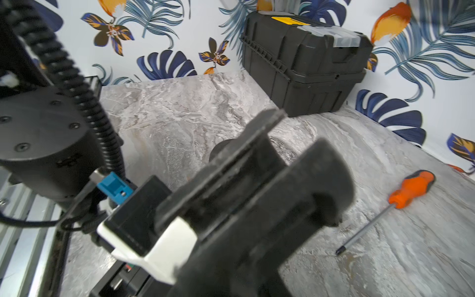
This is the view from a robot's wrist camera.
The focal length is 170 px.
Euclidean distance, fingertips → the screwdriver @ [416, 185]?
0.372 meters in a straight line.
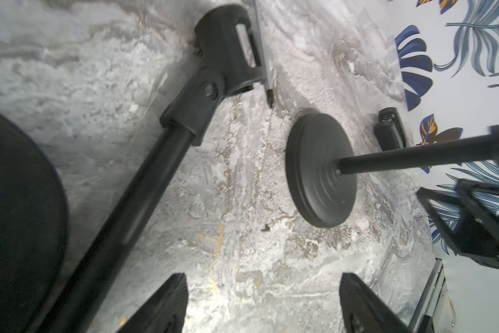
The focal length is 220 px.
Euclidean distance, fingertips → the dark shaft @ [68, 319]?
0.076 meters in a straight line.
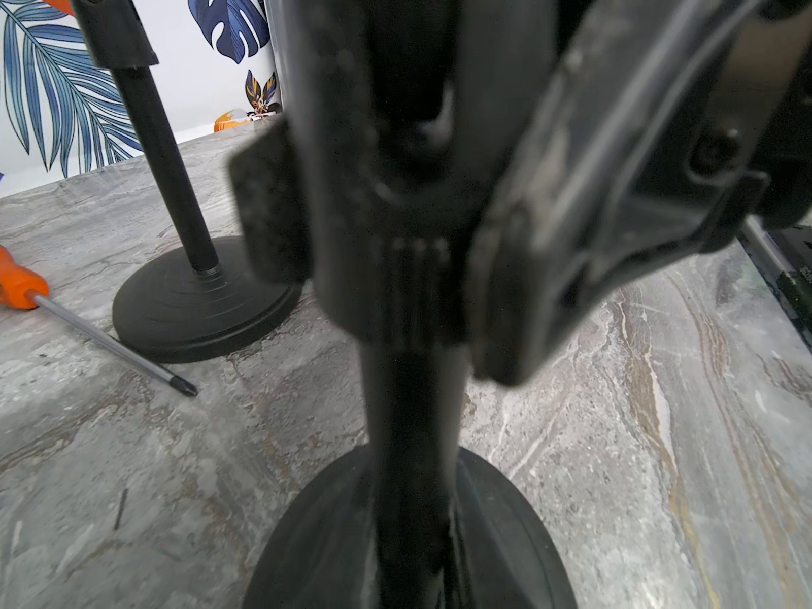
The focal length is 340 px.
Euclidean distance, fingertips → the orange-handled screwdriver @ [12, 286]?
0.286 meters in a straight line.
